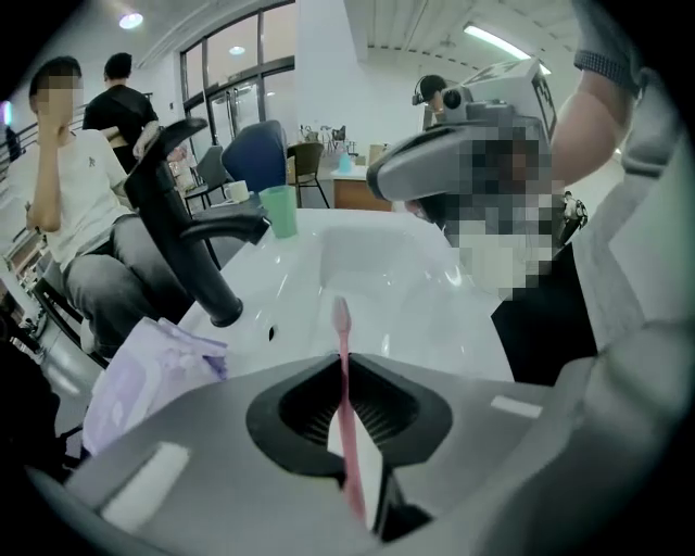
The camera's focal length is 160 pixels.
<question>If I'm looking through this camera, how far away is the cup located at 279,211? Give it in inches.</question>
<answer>11.7</answer>
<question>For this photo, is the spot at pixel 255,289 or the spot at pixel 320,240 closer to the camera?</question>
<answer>spot at pixel 255,289</answer>
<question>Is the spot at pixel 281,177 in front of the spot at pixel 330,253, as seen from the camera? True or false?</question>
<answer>False.</answer>
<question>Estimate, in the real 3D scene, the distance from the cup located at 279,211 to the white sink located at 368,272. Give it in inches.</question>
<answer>9.4</answer>
